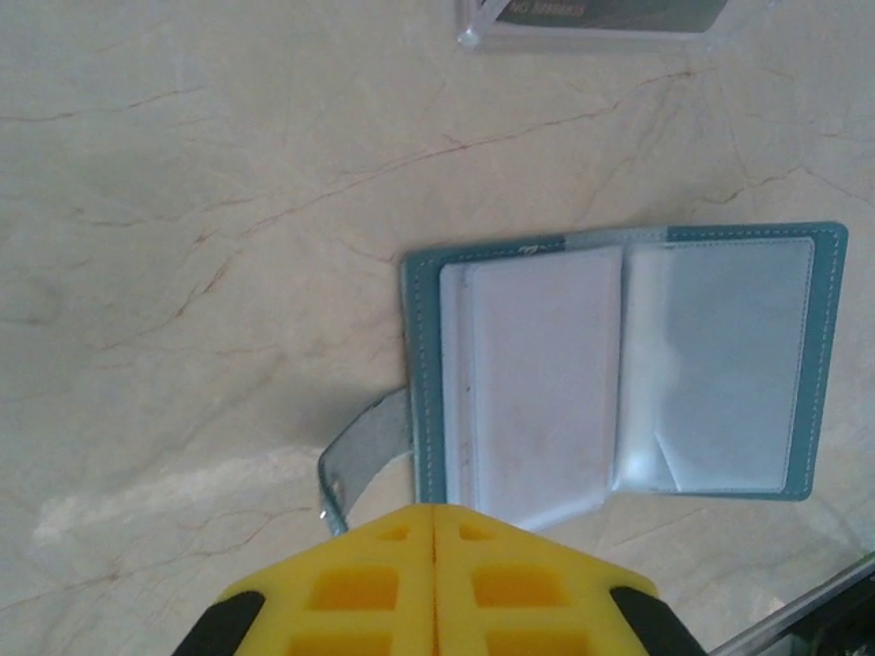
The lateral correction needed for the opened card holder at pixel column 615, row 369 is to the right.
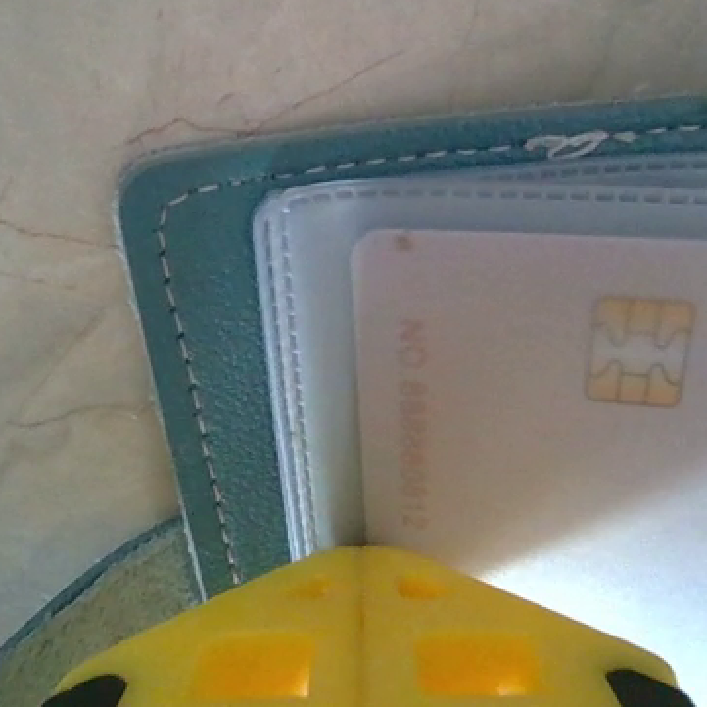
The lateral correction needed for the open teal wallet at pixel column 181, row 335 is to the left.
